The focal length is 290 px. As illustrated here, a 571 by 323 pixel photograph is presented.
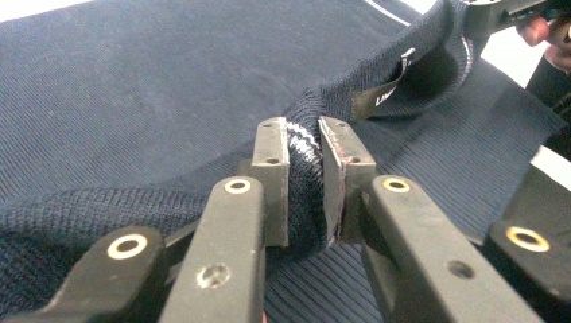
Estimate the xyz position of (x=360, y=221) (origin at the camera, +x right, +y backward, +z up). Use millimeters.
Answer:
(22, -87, -18)

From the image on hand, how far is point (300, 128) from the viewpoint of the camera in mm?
113

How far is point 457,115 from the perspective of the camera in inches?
9.24

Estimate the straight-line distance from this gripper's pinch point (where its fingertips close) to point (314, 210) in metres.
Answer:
0.02

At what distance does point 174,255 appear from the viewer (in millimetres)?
68

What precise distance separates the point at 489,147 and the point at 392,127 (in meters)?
0.08

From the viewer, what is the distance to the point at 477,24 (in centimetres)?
18.1

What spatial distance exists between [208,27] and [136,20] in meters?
0.06

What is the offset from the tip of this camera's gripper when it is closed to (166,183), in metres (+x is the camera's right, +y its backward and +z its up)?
(-0.070, -0.051, -0.017)

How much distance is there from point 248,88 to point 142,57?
0.08 metres

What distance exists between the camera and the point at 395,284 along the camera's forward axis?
68 mm

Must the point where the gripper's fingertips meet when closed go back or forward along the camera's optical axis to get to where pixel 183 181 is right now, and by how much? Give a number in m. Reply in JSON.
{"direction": "forward", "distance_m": 0.054}

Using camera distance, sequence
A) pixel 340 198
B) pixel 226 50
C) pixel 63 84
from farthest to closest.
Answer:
pixel 226 50
pixel 63 84
pixel 340 198

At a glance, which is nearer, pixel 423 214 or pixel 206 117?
pixel 423 214

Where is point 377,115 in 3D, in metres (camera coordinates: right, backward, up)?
(0.068, -0.215, 0.034)

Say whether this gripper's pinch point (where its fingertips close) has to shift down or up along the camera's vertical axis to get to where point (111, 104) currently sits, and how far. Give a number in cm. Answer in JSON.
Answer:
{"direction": "up", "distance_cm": 3.2}

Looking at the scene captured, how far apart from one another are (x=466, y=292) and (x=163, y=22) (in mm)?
273

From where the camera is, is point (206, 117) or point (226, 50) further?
point (226, 50)

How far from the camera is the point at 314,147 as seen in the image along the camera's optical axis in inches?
4.30

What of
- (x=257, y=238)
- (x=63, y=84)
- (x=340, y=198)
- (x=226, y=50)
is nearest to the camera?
(x=257, y=238)

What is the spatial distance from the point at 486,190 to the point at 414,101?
78 mm

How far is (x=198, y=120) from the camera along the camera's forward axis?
0.19 m

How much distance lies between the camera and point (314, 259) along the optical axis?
14.8 cm

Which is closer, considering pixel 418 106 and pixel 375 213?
pixel 375 213

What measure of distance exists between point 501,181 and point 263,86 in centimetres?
18.2

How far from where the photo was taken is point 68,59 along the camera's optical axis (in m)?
0.20

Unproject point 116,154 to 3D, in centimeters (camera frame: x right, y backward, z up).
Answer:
(-9.6, -16.5, 0.4)
